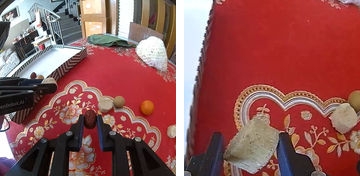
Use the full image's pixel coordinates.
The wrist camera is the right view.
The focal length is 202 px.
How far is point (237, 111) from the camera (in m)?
0.192
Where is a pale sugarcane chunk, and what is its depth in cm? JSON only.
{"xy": [253, 150], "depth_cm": 10.7}
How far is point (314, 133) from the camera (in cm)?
19.2
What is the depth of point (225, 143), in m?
0.173
